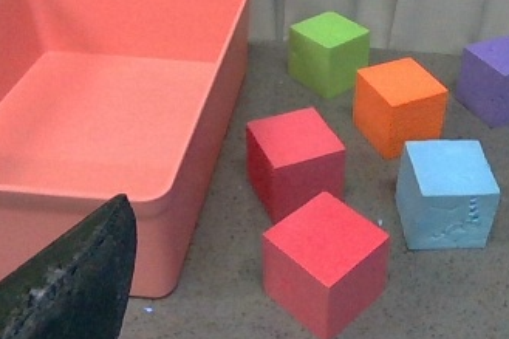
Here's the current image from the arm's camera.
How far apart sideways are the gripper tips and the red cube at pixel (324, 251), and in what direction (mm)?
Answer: Left: 15 millimeters
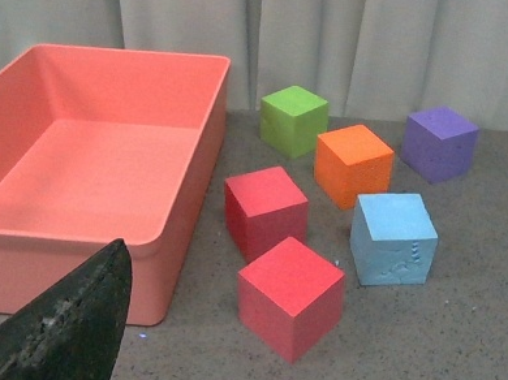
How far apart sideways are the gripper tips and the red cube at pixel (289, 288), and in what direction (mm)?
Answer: Left: 15 millimeters
